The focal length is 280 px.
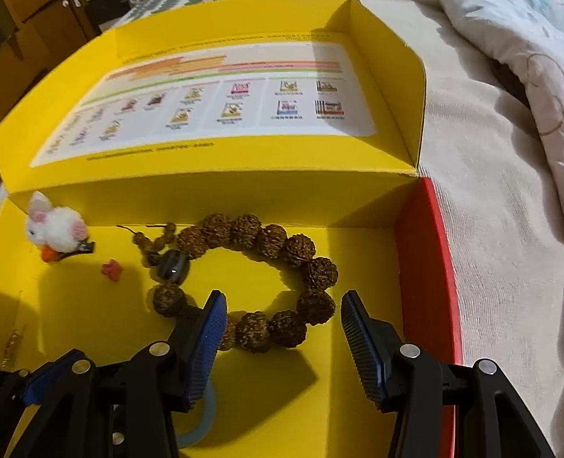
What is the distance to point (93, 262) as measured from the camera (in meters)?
0.176

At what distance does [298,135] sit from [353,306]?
96 mm

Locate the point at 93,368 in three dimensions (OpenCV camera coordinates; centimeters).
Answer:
(-5.7, 4.2, 6.1)

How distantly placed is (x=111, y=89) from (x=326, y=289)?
0.280m

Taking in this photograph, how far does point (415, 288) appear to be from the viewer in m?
0.132

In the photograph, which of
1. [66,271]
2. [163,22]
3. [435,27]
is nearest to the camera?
[66,271]

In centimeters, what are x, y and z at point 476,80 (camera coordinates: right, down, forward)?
(23.0, -17.6, 23.5)

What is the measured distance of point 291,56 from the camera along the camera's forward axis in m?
0.220

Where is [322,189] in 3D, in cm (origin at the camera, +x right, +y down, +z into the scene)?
(2.1, -2.1, 14.5)

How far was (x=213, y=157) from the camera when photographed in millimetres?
143

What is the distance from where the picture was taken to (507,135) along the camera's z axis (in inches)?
7.70

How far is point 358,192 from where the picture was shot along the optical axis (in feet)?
0.474

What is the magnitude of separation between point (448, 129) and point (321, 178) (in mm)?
152

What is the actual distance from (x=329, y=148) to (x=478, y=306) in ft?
0.457

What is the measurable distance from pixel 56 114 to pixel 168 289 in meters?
0.241

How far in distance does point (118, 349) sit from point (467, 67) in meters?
0.449

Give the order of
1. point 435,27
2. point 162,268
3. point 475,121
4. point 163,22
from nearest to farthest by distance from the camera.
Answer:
point 162,268
point 475,121
point 163,22
point 435,27

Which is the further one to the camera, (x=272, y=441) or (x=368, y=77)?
(x=368, y=77)

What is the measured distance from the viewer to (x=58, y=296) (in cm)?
16.4

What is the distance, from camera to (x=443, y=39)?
28.2 cm

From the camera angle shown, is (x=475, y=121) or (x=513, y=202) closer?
(x=513, y=202)

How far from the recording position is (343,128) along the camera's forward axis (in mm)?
150

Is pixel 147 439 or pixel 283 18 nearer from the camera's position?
pixel 147 439
